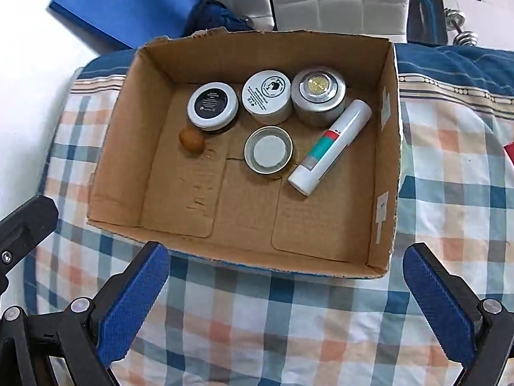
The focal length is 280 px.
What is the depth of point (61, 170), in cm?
43.8
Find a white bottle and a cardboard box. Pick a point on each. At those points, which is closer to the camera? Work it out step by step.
White bottle: at (308, 173), depth ~ 33.2 cm
Cardboard box: at (206, 207), depth ~ 36.9 cm
Compare the depths: 33.2 < 36.9
Closer to the camera: white bottle
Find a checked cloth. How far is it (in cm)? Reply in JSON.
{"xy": [237, 356], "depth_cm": 30.4}
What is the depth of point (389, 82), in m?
0.30
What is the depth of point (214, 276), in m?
0.34
